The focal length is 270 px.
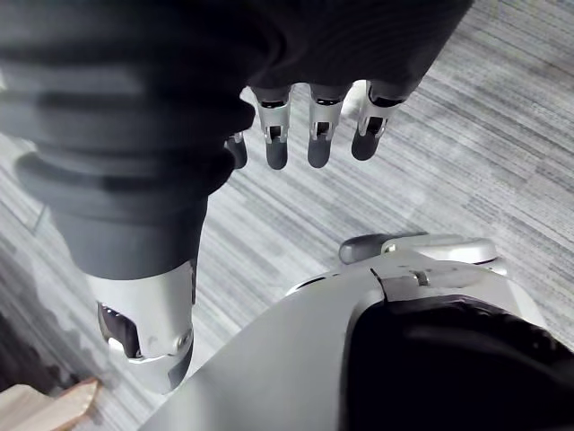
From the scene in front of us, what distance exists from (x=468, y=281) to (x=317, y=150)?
0.136 meters

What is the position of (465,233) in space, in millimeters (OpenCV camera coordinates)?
(355, 16, 520)

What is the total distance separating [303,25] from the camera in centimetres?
6.3

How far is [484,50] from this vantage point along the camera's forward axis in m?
0.506

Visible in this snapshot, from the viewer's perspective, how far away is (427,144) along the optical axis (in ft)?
1.757

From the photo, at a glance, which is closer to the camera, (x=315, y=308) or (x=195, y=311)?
(x=315, y=308)

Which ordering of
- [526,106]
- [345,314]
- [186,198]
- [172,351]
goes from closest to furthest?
1. [186,198]
2. [172,351]
3. [345,314]
4. [526,106]

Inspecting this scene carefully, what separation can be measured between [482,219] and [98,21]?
62.5 cm

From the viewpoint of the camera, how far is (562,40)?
473 millimetres

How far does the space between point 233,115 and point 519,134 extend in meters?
0.643

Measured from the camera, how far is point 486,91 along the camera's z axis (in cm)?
50.9

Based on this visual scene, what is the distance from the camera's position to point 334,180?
583mm

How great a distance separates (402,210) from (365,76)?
50.2 centimetres

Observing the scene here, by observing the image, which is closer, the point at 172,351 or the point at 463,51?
the point at 172,351

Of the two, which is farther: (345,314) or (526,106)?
(526,106)

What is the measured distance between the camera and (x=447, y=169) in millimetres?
526

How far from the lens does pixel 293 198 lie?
0.608 metres

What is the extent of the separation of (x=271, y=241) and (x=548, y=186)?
0.535 m

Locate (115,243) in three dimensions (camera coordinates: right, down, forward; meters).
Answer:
(-0.039, 0.004, 0.064)

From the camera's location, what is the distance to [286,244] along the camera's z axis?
61.2 centimetres

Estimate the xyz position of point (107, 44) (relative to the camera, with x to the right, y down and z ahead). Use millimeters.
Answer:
(-26, -27, 41)

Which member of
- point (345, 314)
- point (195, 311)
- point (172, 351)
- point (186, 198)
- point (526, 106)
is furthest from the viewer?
point (195, 311)
